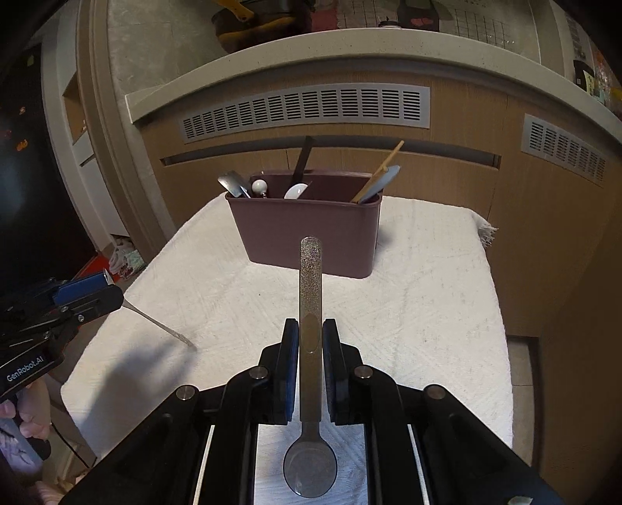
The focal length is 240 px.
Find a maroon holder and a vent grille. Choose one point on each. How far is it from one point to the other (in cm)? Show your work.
Maroon holder: pixel (273, 225), depth: about 28.3 cm
Vent grille: pixel (359, 102), depth: about 35.5 cm
Difference in the image plane: about 27.9 cm
Depth difference = 35.5 - 28.3 = 7.2 cm
Straight-line distance = sqrt(difference in the image plane^2 + depth difference^2) = sqrt(27.9^2 + 7.2^2) = 28.8 cm
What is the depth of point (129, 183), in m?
0.555
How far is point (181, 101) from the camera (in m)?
0.446
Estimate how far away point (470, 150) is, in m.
0.335
